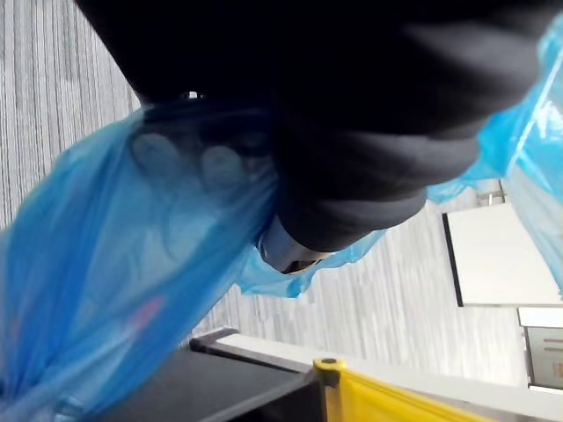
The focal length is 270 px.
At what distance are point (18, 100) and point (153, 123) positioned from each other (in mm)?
676

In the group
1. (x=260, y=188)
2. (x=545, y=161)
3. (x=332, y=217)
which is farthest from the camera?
(x=545, y=161)

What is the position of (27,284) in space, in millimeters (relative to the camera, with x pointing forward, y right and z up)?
(102, -101, -25)

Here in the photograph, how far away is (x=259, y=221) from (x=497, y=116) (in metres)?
0.095

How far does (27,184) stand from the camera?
0.506m

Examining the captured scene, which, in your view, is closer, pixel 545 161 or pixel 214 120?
pixel 214 120

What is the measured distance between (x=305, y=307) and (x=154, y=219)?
92.5 centimetres

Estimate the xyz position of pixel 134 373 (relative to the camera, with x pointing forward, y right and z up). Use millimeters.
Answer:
(115, -66, -66)

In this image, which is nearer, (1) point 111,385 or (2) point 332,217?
(2) point 332,217

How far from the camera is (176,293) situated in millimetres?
104

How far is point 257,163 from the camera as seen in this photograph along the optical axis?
91mm

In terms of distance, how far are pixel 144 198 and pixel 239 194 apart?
3.3 cm

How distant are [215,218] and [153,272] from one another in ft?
0.106

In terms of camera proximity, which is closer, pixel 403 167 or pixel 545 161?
pixel 403 167

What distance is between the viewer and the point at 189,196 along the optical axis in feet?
0.309

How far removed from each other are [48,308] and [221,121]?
0.327 ft

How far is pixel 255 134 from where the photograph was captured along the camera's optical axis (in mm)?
85

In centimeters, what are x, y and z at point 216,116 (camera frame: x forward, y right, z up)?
(8.1, -2.2, 3.2)

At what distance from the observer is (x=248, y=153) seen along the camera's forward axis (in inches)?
3.51

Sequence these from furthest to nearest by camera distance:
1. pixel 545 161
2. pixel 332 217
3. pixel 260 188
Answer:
pixel 545 161, pixel 260 188, pixel 332 217

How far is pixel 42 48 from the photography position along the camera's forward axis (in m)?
0.548

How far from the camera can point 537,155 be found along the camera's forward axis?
10.8 centimetres

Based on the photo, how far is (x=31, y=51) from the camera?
53.4 cm
